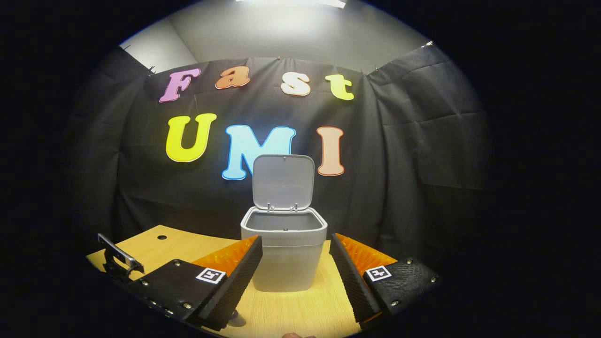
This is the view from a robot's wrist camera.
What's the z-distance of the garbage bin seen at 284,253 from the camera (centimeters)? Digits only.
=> 27.0
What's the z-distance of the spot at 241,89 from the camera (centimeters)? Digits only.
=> 70.0
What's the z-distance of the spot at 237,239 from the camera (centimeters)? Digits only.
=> 66.0
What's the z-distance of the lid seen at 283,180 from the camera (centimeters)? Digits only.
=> 48.4
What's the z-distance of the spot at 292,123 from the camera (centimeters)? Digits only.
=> 74.9
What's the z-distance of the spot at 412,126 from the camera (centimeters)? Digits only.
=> 66.0
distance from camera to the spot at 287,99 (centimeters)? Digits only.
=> 75.4
